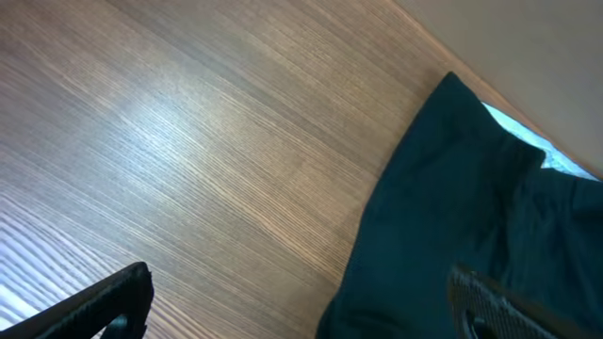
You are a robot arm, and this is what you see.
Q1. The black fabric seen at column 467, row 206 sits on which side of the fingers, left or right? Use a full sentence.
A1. The side of the gripper that the black fabric seen at column 467, row 206 is on is the right.

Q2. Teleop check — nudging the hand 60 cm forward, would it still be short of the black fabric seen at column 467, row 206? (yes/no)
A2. no

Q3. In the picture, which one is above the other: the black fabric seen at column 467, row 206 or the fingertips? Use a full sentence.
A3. The black fabric seen at column 467, row 206 appears above the fingertips in the picture.

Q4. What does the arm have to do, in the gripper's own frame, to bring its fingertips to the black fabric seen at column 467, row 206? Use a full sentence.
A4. The gripper should go 22.5 cm to the right, 15.5 cm down and 27.9 cm forward.

